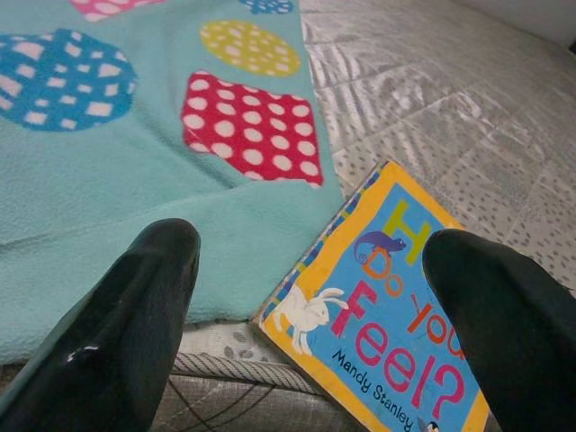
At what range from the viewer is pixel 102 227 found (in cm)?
22.8

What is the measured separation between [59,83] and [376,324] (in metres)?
0.32

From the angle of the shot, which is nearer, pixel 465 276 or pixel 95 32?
pixel 465 276

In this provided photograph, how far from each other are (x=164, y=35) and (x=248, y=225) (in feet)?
0.94

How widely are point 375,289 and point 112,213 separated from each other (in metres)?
0.19

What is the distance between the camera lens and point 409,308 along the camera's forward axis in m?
0.27

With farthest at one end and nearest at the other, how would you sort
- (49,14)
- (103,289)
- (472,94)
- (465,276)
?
1. (472,94)
2. (49,14)
3. (465,276)
4. (103,289)

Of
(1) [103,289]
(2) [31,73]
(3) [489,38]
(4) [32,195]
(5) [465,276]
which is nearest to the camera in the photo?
(1) [103,289]

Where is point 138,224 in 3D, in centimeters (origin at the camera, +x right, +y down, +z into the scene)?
(-10.0, 0.6, 23.9)

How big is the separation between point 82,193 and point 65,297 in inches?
3.14

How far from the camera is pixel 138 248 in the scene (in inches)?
3.06

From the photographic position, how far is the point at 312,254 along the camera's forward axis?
26.4cm

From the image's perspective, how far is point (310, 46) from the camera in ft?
1.89

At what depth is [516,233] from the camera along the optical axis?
0.43 meters

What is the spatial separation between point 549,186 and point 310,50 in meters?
0.42

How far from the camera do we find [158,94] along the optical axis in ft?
1.13

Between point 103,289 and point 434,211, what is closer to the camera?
point 103,289

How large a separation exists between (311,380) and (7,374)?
15.7 cm

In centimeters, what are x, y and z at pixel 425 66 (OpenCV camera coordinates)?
(26.8, -29.6, 72.0)

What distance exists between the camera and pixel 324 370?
223 mm

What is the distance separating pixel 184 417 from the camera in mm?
207

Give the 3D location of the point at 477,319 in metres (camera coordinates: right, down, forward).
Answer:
(0.041, 0.023, 0.079)
